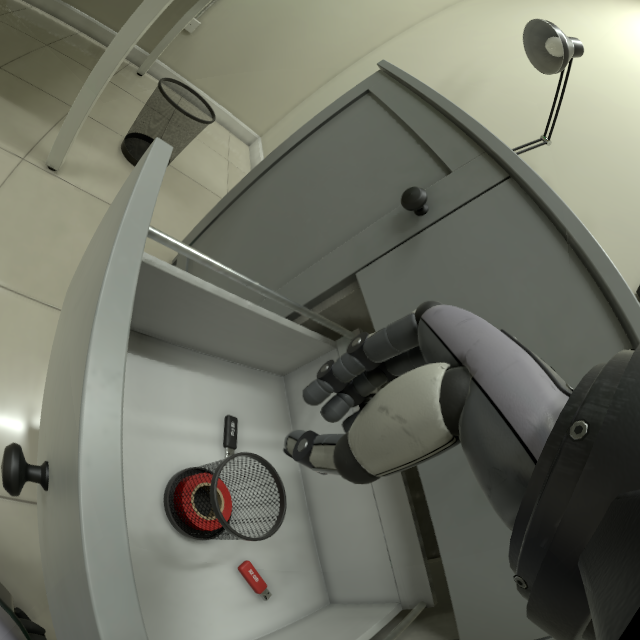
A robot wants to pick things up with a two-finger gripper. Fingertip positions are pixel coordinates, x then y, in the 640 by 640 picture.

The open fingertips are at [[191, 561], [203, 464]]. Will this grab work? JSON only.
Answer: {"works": false, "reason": "finger_hits_object"}

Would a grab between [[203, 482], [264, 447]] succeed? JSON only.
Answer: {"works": false, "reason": "finger_hits_object"}

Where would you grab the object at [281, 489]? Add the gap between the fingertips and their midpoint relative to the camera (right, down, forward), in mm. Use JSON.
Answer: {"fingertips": [[223, 454], [243, 544]], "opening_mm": 90, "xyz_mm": [-81, 166, 257]}

